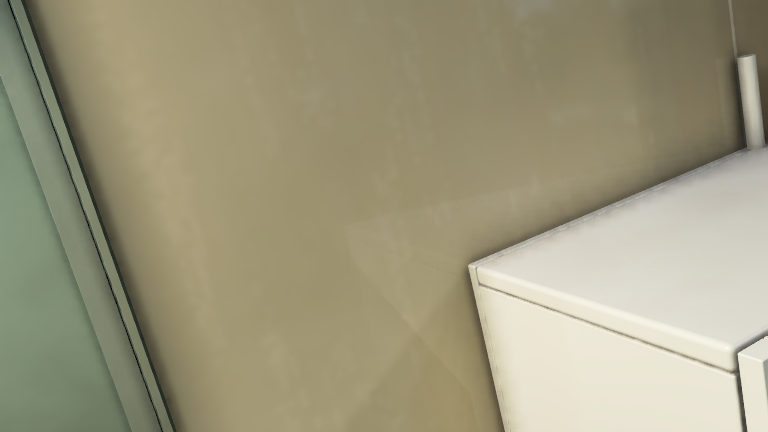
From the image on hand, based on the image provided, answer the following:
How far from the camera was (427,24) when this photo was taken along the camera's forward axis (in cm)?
52.5

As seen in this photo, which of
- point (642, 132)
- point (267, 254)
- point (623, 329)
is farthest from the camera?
point (642, 132)

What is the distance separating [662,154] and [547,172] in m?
0.14

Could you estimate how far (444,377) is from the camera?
22.39 inches

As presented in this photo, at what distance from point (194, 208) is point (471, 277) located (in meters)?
0.23

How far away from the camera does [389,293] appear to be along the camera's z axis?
0.54 m

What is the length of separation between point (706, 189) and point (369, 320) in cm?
31.3

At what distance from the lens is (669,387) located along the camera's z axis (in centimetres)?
40.2

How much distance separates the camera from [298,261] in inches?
19.71

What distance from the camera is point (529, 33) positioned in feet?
1.86

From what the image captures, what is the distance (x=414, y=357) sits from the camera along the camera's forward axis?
0.55 metres

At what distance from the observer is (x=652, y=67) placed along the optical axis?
0.63 meters

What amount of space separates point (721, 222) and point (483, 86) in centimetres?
20.5

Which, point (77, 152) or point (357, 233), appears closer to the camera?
point (77, 152)

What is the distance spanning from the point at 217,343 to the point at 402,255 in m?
0.15

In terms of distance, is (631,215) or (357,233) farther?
(631,215)

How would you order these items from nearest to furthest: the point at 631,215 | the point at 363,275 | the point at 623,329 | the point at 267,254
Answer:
1. the point at 623,329
2. the point at 267,254
3. the point at 363,275
4. the point at 631,215

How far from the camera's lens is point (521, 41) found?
1.854ft

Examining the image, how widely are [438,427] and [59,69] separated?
0.38 metres

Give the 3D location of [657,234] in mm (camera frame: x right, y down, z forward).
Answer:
(205, 14, 528)

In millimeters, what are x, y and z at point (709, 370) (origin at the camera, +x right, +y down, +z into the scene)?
(172, 81, 371)

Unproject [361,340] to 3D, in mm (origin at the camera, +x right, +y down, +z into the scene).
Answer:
(-17, 94, 531)

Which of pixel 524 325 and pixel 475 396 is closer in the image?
pixel 524 325
